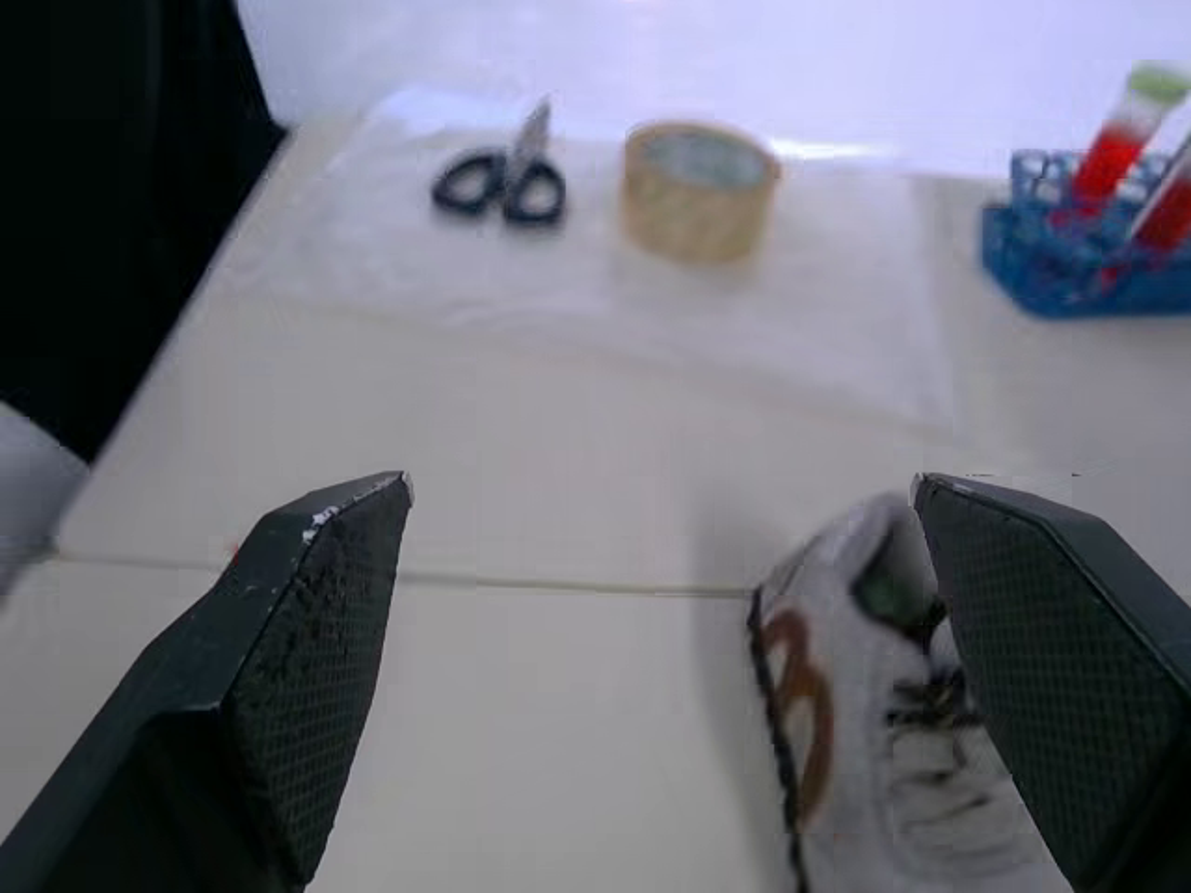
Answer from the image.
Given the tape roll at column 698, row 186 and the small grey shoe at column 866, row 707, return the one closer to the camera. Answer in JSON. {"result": "small grey shoe"}
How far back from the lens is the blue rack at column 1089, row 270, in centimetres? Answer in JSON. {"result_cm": 41.9}
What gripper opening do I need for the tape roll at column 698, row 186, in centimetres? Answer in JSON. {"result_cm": 8.6}
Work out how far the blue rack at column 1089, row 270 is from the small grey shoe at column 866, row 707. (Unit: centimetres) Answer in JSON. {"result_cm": 34.9}
